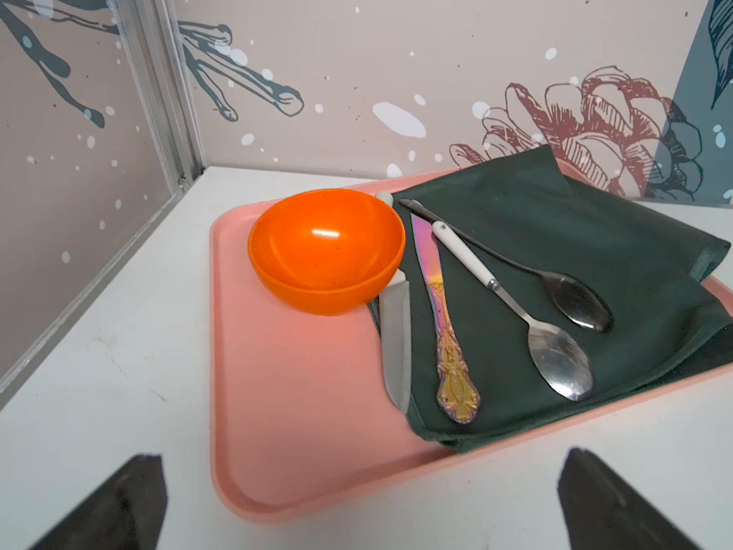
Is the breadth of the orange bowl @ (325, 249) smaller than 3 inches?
no
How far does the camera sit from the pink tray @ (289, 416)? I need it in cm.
approximately 26.1 centimetres
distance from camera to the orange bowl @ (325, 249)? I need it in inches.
approximately 13.0 inches
